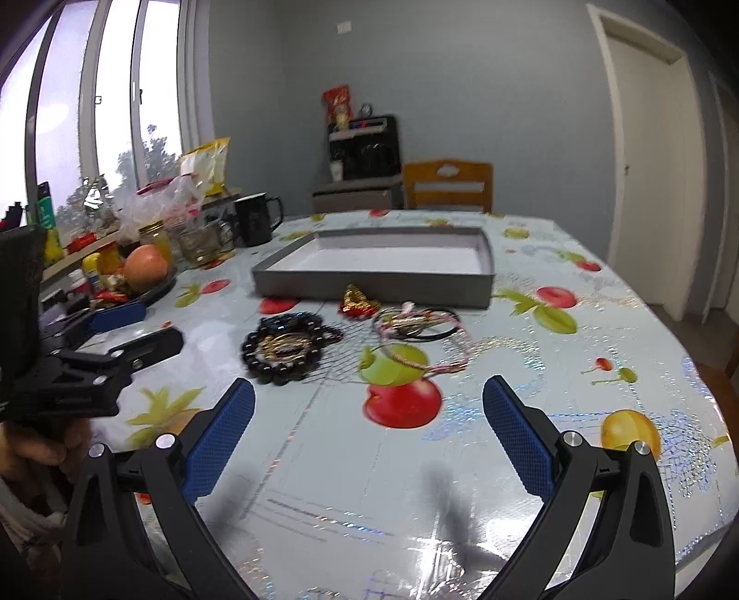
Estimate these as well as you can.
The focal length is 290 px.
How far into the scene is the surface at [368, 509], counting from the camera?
I'd say 11.6 cm.
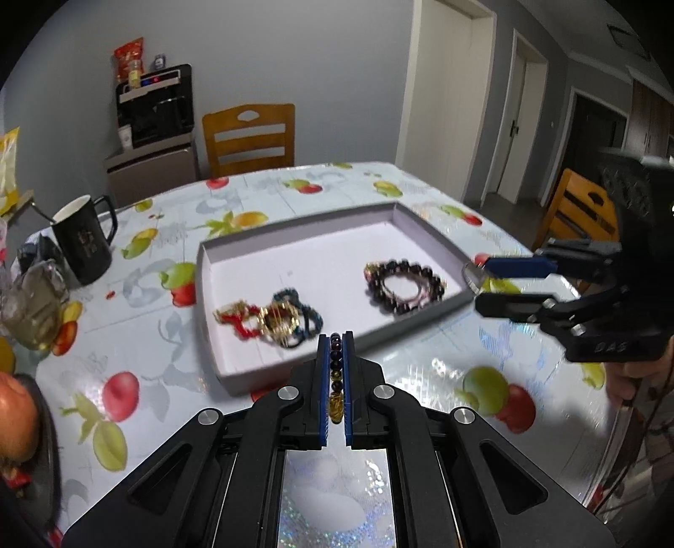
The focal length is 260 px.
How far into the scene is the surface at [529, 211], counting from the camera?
I'd say 265.2 cm.
